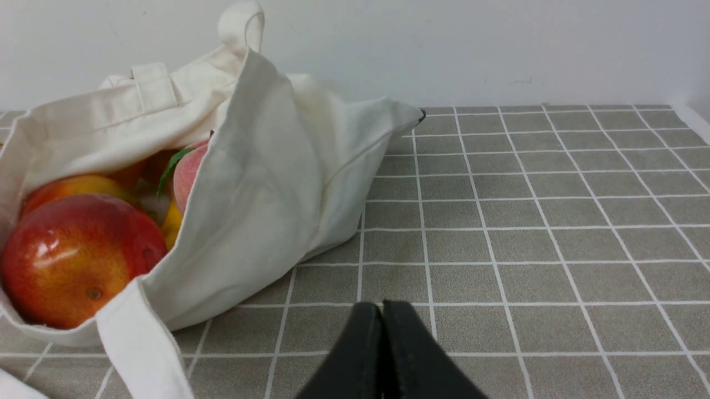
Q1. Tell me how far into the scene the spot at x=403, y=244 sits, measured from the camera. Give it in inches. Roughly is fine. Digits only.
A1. 15

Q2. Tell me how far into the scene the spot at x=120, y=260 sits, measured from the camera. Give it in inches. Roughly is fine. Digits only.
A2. 11

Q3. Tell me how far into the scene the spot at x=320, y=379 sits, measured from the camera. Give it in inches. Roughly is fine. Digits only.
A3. 3

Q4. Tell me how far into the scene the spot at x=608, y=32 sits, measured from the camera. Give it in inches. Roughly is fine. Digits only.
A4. 20

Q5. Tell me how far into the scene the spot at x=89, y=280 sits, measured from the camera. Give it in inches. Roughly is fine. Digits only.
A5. 10

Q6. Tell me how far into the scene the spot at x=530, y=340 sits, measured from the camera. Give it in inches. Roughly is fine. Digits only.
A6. 4

